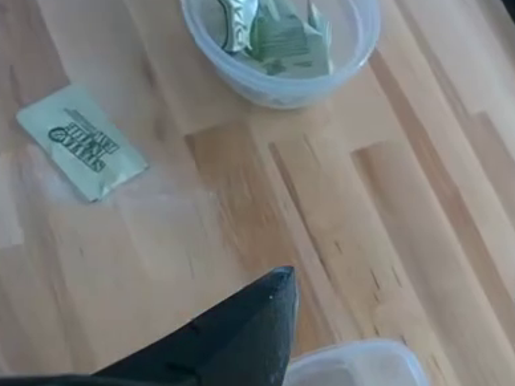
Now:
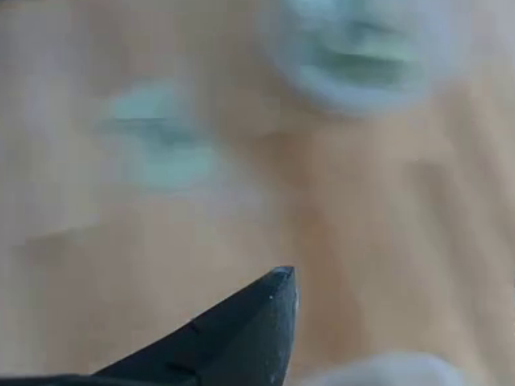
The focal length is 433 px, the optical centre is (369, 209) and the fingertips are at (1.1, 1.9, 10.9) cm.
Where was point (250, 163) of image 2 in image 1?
[182, 163]
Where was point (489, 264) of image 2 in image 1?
[438, 241]
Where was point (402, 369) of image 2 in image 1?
[363, 355]
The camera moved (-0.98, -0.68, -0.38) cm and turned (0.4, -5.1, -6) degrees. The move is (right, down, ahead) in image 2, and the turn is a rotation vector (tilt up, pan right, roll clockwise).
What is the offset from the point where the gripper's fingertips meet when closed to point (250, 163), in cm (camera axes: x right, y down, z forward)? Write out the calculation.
In image 1: (182, 163)
Lens distortion: small
Corrected for the turn = (182, 163) rotated by (-0.4, 5.1, 6) degrees = (232, 151)
Disparity in x = 232 - 250 = -18 px
Pixels from centre = 232 - 369 = -137 px
Depth = (focal length * move right - pixels from centre * move ahead) / disparity = (433 * (-0.98) - (-137) * (-0.38)) / (-18) = (-424.34 - 52.06) / (-18) = -476.4 / (-18) = 26.5 cm
Right of the camera = (x - centre x) * depth / focal length = (250 - 369) * 26.5 / 433 = -7.3 cm
Down from the camera = (y - centre y) * depth / focal length = (163 - 209) * 26.5 / 433 = -2.8 cm
From the fingertips = (right, down, depth) - fingertips = (-7.3, -2.8, 26.5) - (1.1, 1.9, 10.9) = (-8.4, -4.7, 15.6) cm
Would closing now pinch that exact spot? no
